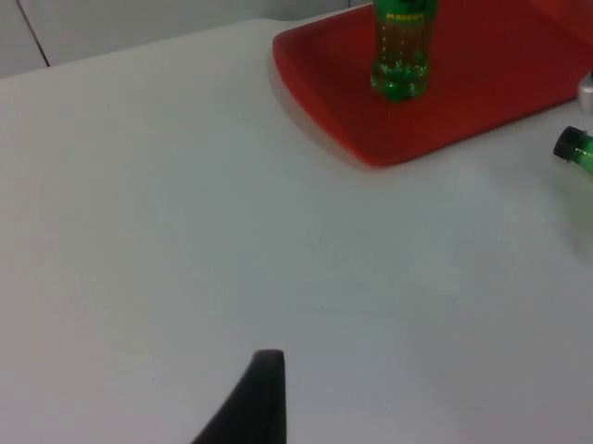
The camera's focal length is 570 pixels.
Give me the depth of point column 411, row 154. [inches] 22.0 inches
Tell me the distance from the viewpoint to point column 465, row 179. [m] 0.541 meters
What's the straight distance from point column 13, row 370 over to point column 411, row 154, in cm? 39.6 centimeters
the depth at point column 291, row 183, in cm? 55.2 centimeters
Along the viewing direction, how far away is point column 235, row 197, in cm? 54.5 centimeters
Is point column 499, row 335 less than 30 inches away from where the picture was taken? Yes
